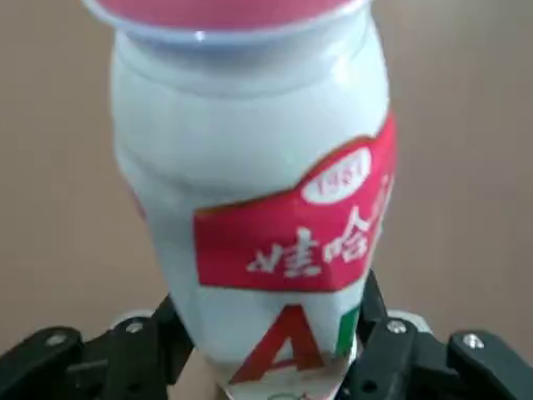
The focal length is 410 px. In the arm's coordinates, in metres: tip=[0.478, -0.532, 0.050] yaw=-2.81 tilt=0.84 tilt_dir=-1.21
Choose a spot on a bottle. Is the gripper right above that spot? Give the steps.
Bottle: pixel (250, 108)
Going straight down, the gripper lands at: (290, 330)
Offset right in the image ≈ 0.006 m (as if seen from straight overhead; perspective puts the point's pixel left of the landing spot)
Offset up in the image ≈ -0.024 m (as if seen from straight overhead; perspective puts the point's pixel above the landing spot)
Image right, in the arm's axes = (cos(yaw), sin(yaw)) = (cos(-2.81), sin(-2.81)) = (-0.946, -0.326)
Image up, in the arm's axes = (-sin(yaw), cos(yaw)) = (0.326, -0.946)
Move = offset right × image right + offset up × image up = 0.006 × (-0.946, -0.326) + (-0.024) × (0.326, -0.946) = (-0.014, 0.021) m
Goal = tip + move = (0.478, -0.532) + (-0.014, 0.021) = (0.464, -0.511) m
Distance to move = √((-0.014)² + 0.021²) = 0.025 m
Lined up (within 0.02 m)? 0.025 ≥ 0.02, so no
